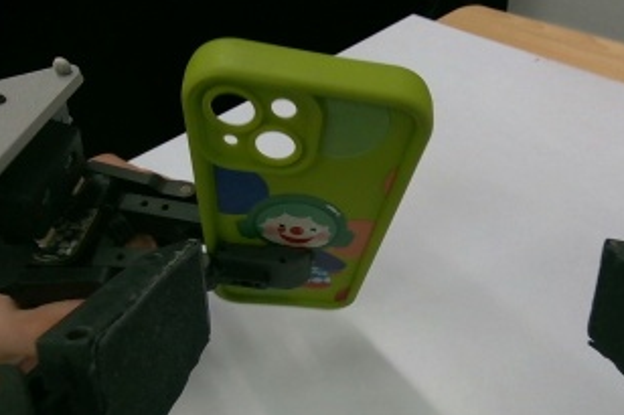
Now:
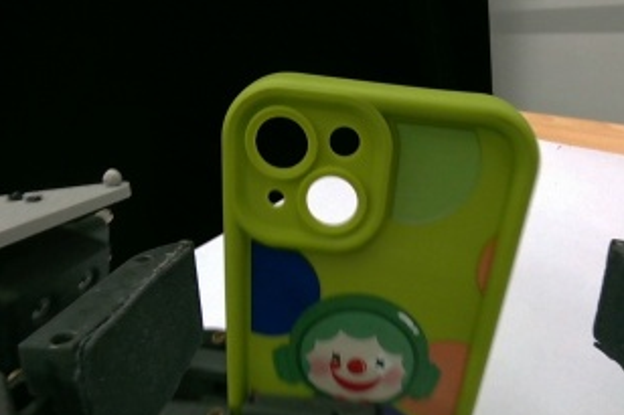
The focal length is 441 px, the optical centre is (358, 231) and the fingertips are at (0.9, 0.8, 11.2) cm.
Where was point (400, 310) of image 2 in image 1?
[327, 203]
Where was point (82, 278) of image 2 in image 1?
[66, 161]
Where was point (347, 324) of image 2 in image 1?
[289, 209]
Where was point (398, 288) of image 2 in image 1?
[326, 192]
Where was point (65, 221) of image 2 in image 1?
[41, 127]
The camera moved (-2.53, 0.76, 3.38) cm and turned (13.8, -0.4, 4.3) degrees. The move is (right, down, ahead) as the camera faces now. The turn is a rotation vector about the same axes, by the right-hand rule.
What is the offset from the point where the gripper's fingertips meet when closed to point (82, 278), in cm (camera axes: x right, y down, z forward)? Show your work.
In image 1: (66, 161)
Lens distortion: small, but the parallax is too slight for a reliable depth
Estimated depth ≈ 14.6 cm
Right of the camera = (x - centre x) * depth / focal length = (82 - 358) * 14.6 / 441 = -9.1 cm
Down from the camera = (y - centre y) * depth / focal length = (278 - 231) * 14.6 / 441 = 1.6 cm
Offset = (right, down, depth) - fingertips = (-9.1, 1.6, 14.6) - (0.9, 0.8, 11.2) = (-10.0, 0.8, 3.4) cm
Between the fingers? no
